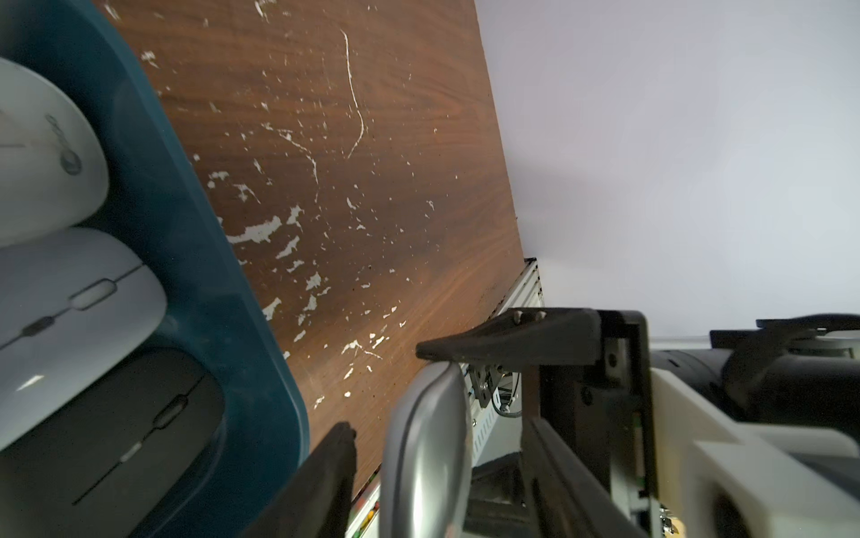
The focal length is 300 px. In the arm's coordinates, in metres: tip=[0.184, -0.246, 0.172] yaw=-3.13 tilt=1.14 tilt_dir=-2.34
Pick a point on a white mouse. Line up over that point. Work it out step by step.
White mouse: at (82, 296)
Spot straight below the gripper: (227, 396)
Error right in the picture ≈ -0.063 m
Error up in the picture ≈ 0.045 m
Picture right, in the arm's axes = (cos(yaw), sin(yaw)) = (cos(-3.13), sin(-3.13)) = (-1.000, -0.012)
Picture up, in the arm's axes = (-sin(yaw), cos(yaw)) = (0.012, -1.000)
Move = error right × picture right + error up × picture up = -0.063 × (-1.000, -0.012) + 0.045 × (0.012, -1.000) = (0.064, -0.044) m
New position = tip + move = (0.184, -0.246) + (0.064, -0.044) = (0.248, -0.290) m
Distance to move = √(0.064² + (-0.044)²) = 0.078 m
Lined up before moving (within 0.02 m)? 0.078 ≥ 0.02, so no
